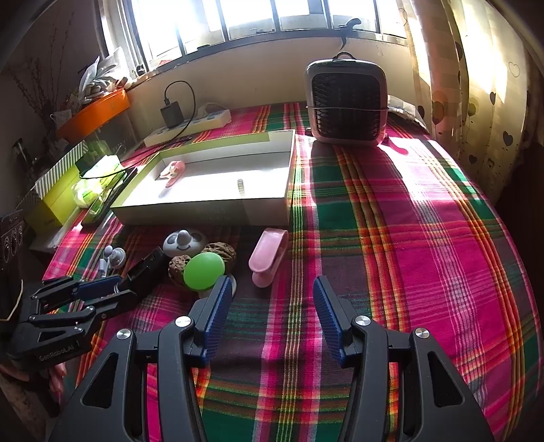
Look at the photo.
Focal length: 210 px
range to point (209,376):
11.6cm.
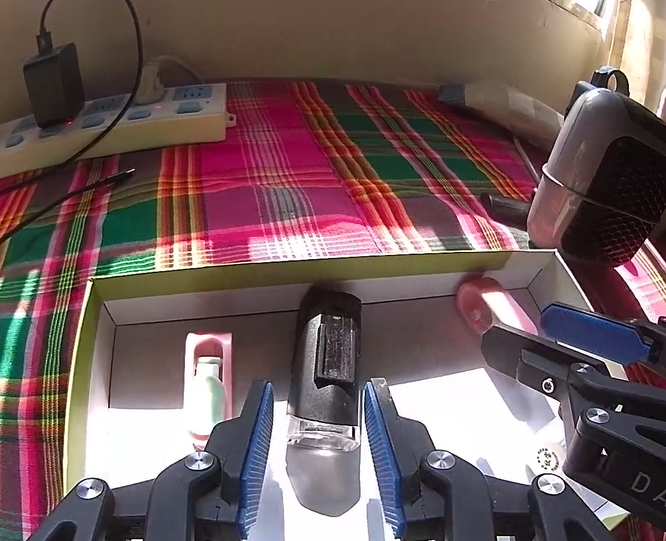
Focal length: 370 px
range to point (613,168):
17.5cm.
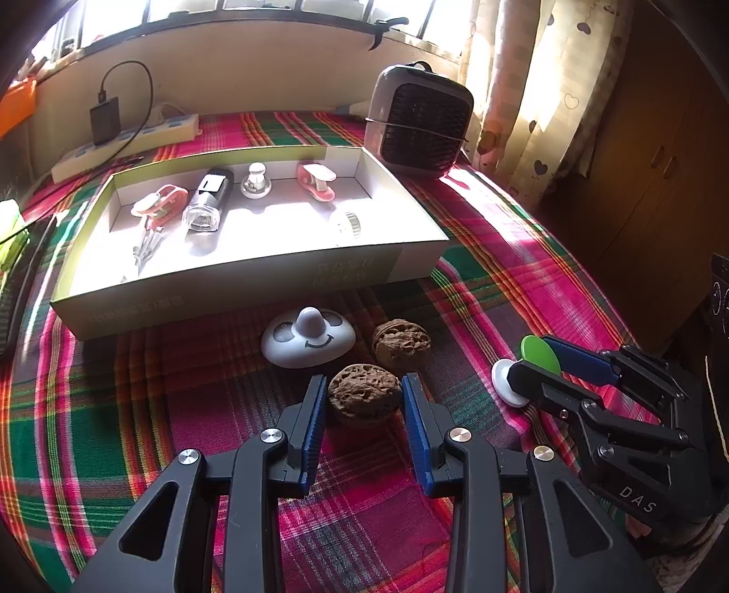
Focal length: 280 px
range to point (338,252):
14.1cm.
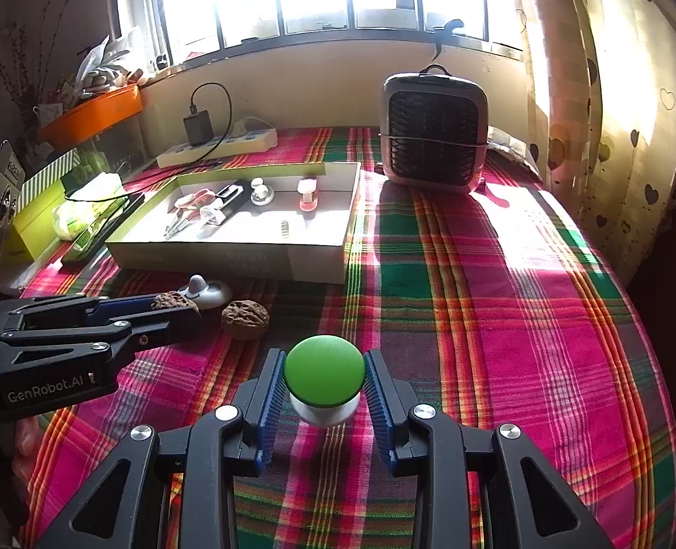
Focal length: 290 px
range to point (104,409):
13.4cm.
